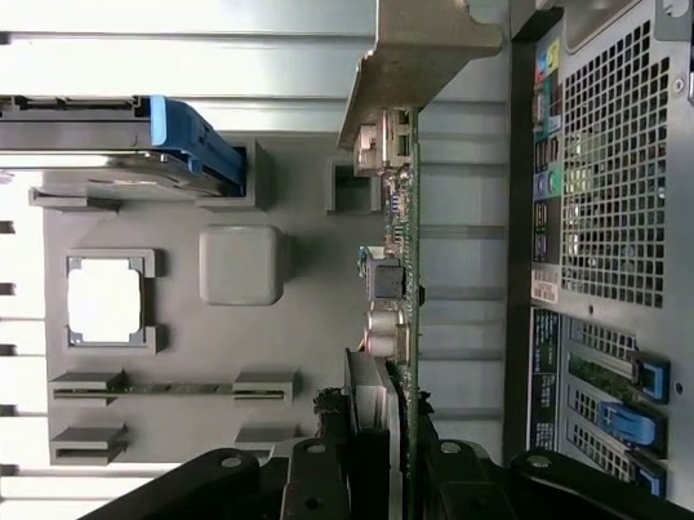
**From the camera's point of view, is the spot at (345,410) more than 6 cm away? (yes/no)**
Yes

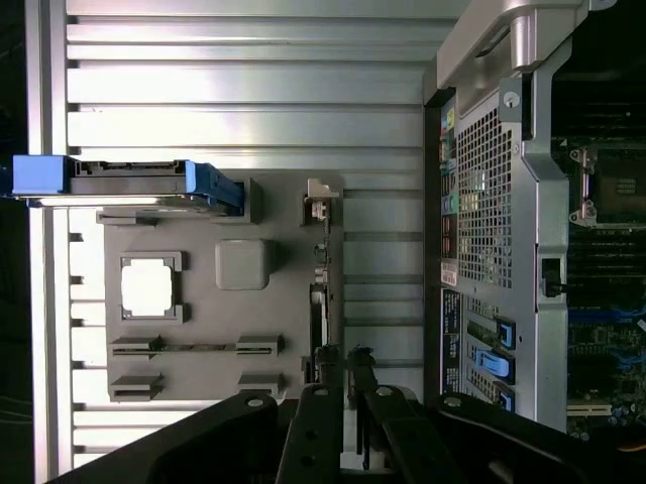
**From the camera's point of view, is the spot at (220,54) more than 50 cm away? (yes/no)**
No

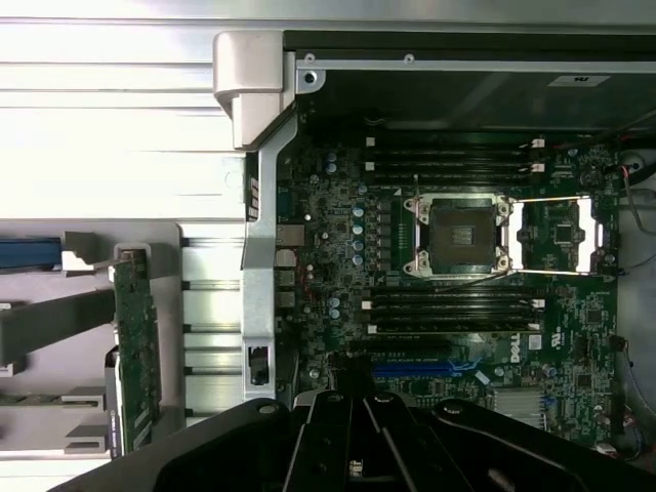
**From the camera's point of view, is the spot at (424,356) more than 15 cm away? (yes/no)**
Yes

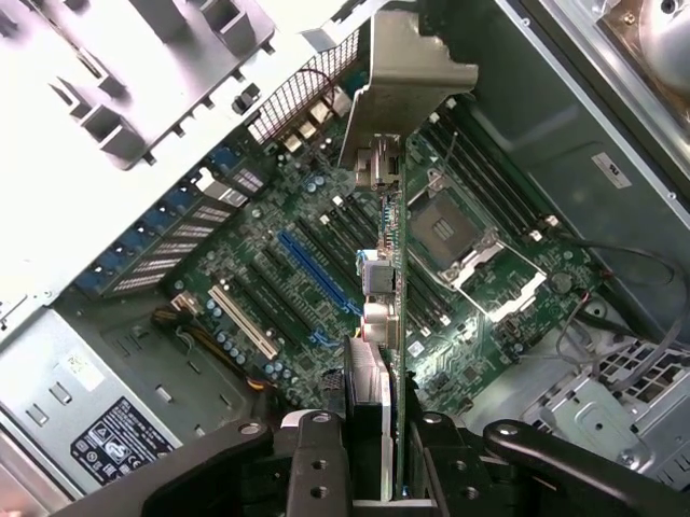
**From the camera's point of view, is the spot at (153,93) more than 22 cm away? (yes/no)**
Yes

